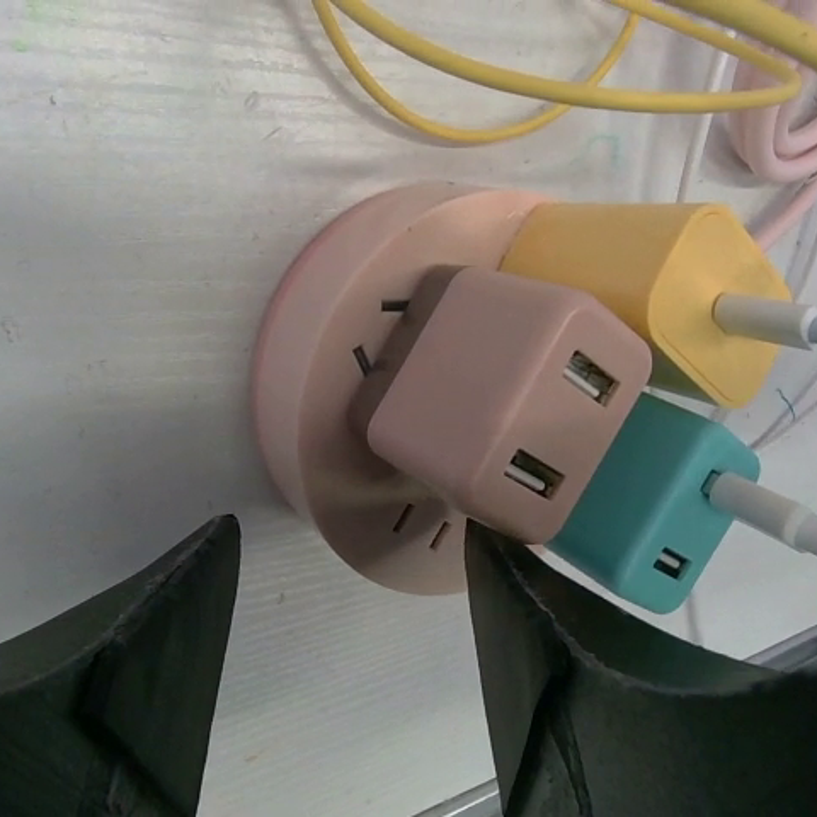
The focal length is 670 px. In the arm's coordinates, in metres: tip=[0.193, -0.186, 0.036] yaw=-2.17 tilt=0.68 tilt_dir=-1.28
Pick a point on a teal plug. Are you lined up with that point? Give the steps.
Teal plug: at (642, 531)
Going straight down, the gripper lands at: (354, 523)
Error right in the picture ≈ 0.042 m
Error up in the picture ≈ 0.008 m
Picture right, in the arm's axes = (cos(yaw), sin(yaw)) = (cos(-2.17), sin(-2.17)) = (-0.564, -0.826)
Picture up, in the arm's axes = (-sin(yaw), cos(yaw)) = (0.826, -0.564)
Move = error right × picture right + error up × picture up = 0.042 × (-0.564, -0.826) + 0.008 × (0.826, -0.564) = (-0.017, -0.039) m
Goal = tip + move = (0.193, -0.186) + (-0.017, -0.039) = (0.176, -0.225) m
Distance to move = √((-0.017)² + (-0.039)²) = 0.043 m
Lined up (within 0.02 m)? 0.043 ≥ 0.02, so no
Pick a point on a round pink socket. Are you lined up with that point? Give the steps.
Round pink socket: at (382, 519)
Going straight down, the gripper lands at: (354, 523)
Error right in the picture ≈ 0.006 m
Error up in the picture ≈ 0.000 m
Picture right, in the arm's axes = (cos(yaw), sin(yaw)) = (cos(-2.17), sin(-2.17)) = (-0.564, -0.826)
Picture up, in the arm's axes = (-sin(yaw), cos(yaw)) = (0.826, -0.564)
Move = error right × picture right + error up × picture up = 0.006 × (-0.564, -0.826) + 0.000 × (0.826, -0.564) = (-0.003, -0.005) m
Goal = tip + move = (0.193, -0.186) + (-0.003, -0.005) = (0.190, -0.191) m
Distance to move = √((-0.003)² + (-0.005)²) = 0.006 m
Lined up (within 0.02 m)? 0.006 < 0.02, so yes
